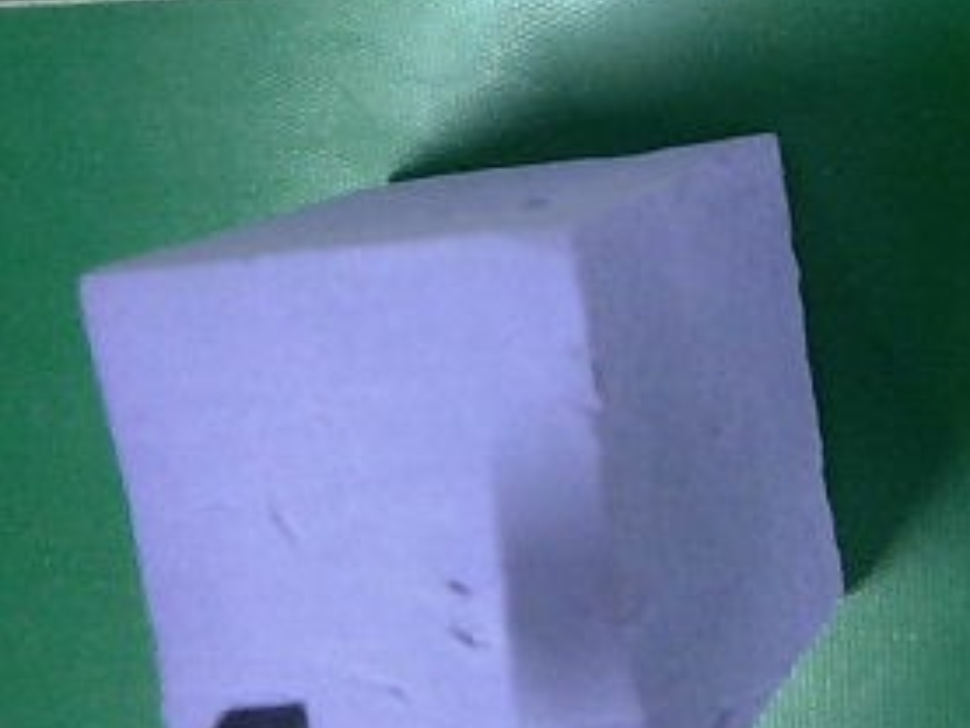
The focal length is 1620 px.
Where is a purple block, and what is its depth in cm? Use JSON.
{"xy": [477, 512], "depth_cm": 16.1}
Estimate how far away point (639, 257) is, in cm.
16.7
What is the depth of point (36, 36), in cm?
24.6
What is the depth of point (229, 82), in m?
0.234
